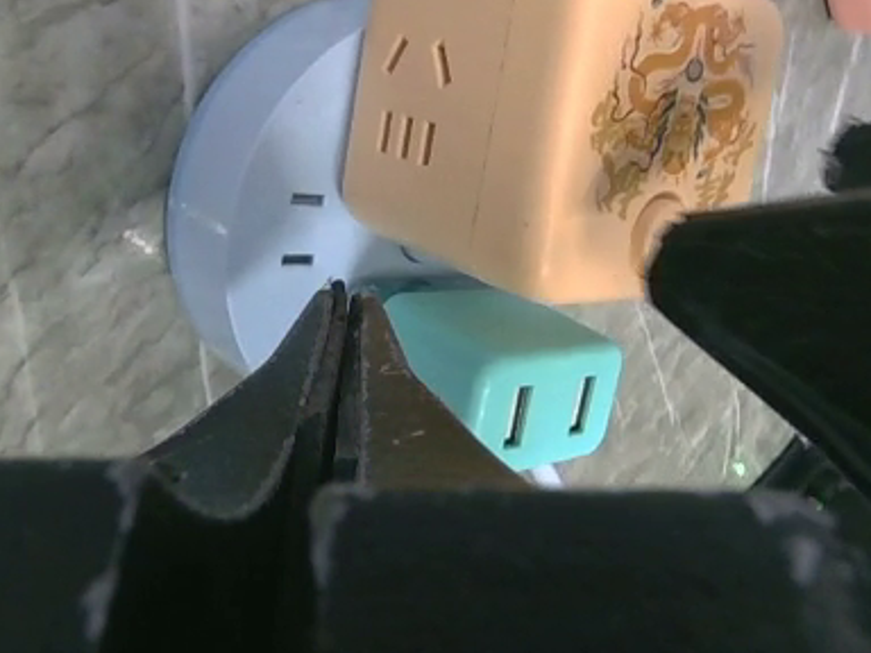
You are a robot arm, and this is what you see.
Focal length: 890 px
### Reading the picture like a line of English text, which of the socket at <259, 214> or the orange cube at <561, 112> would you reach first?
The socket

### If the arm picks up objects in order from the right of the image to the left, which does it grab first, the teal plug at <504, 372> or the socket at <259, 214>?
The teal plug

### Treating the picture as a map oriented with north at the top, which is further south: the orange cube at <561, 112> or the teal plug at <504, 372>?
The teal plug

